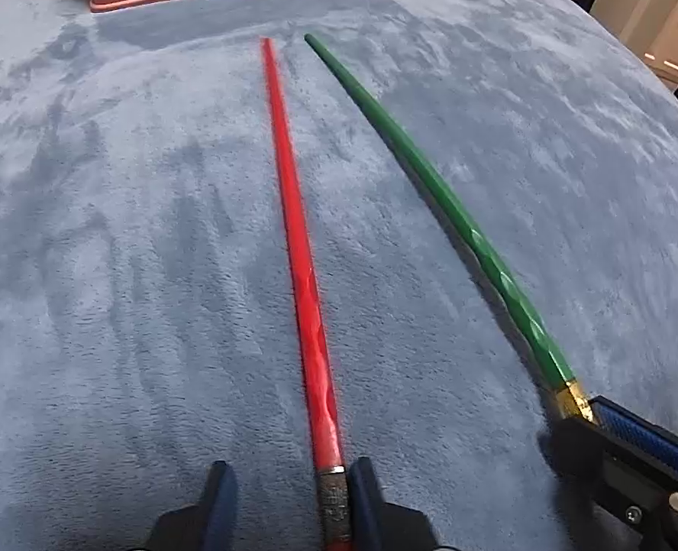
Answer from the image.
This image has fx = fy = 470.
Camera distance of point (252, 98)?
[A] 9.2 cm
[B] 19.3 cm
[B] 19.3 cm
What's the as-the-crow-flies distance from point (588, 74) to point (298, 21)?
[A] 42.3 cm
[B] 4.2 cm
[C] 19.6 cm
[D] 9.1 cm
[C] 19.6 cm
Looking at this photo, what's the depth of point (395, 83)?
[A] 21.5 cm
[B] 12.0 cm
[A] 21.5 cm
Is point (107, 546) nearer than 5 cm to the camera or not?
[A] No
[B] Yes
[A] No
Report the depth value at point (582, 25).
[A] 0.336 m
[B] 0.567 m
[A] 0.336 m
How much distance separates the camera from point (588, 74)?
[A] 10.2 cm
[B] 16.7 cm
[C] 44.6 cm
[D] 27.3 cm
[D] 27.3 cm
